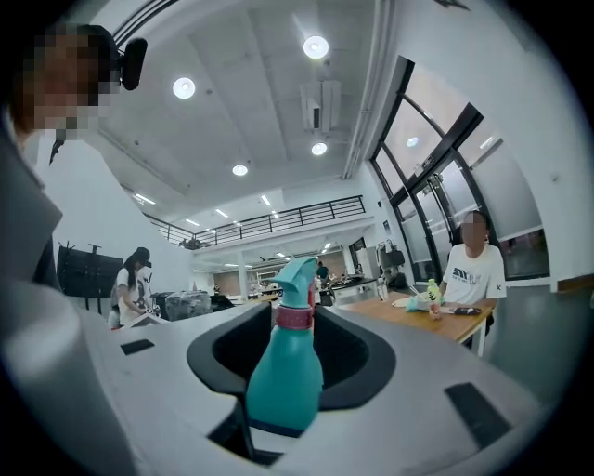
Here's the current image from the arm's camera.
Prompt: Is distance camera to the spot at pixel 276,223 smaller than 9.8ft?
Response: no

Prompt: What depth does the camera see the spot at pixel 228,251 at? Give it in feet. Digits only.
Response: 15.9

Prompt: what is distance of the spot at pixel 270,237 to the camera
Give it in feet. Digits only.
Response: 15.8

